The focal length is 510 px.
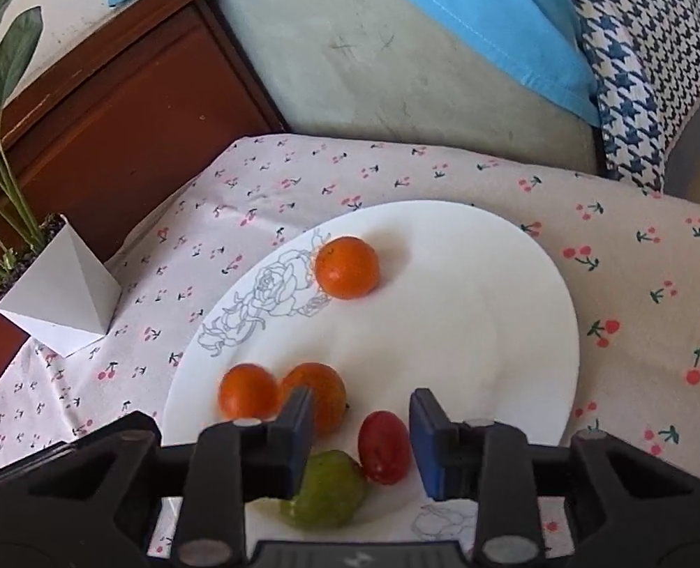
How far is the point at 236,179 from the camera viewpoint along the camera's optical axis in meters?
0.446

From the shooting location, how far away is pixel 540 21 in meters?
0.254

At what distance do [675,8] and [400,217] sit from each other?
39.1 centimetres

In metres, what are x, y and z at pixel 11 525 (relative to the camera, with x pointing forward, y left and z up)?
(0.054, 0.046, -0.033)

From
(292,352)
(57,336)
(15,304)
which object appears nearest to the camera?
(292,352)

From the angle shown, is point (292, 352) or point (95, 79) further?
point (95, 79)

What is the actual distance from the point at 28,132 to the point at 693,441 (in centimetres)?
48.7

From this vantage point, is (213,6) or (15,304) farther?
(213,6)

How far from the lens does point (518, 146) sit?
1.073 ft

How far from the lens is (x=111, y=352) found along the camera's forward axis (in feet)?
1.157

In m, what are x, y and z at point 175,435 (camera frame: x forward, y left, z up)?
(0.248, 0.089, -0.078)

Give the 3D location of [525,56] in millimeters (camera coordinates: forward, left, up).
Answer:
(273, -103, 133)

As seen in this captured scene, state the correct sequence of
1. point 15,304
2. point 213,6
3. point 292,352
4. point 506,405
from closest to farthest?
point 506,405
point 292,352
point 15,304
point 213,6

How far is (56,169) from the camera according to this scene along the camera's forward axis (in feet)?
1.308

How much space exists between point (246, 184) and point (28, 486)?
38.2 cm

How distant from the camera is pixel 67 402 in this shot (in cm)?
33.5

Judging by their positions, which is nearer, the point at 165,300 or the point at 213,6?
the point at 165,300

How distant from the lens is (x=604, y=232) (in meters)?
0.226

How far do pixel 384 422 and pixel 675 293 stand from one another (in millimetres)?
134

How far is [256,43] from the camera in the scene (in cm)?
45.8

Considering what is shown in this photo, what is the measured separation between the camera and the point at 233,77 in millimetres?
478

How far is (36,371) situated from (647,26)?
614mm

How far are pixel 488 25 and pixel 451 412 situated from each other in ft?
0.703
